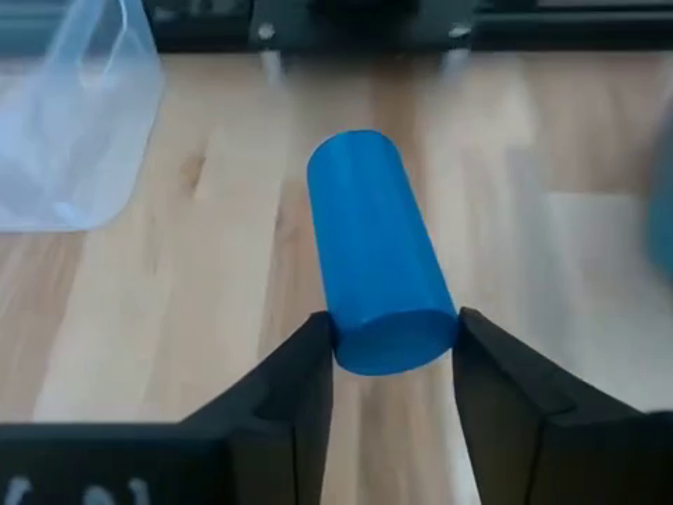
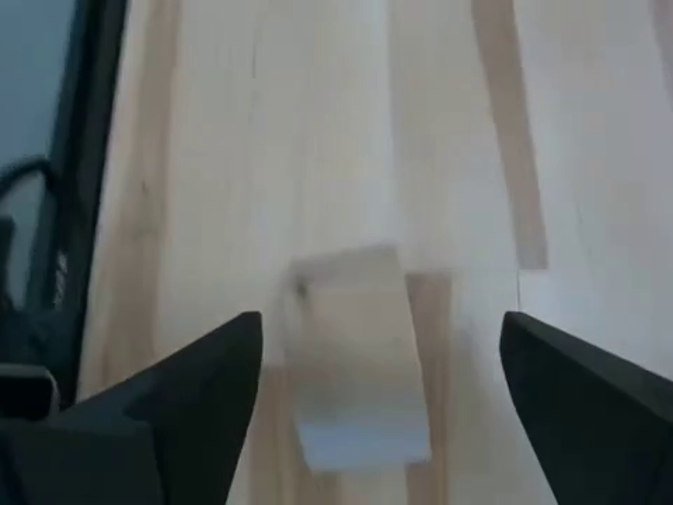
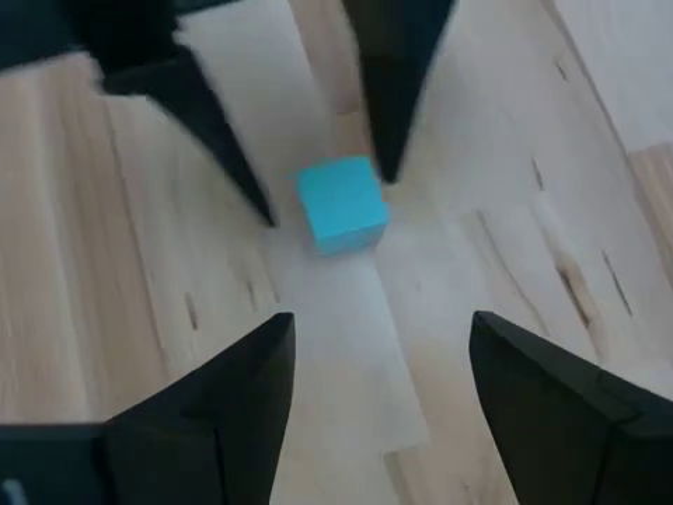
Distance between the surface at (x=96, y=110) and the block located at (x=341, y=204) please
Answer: Around 5.3 inches
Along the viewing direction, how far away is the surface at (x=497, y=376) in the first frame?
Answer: Around 3.0 inches
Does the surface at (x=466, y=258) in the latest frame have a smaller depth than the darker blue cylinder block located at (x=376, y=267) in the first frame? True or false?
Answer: False
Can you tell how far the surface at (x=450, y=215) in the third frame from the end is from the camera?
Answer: Around 8.4 inches
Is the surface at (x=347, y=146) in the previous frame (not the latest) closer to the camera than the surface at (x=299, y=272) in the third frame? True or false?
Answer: True
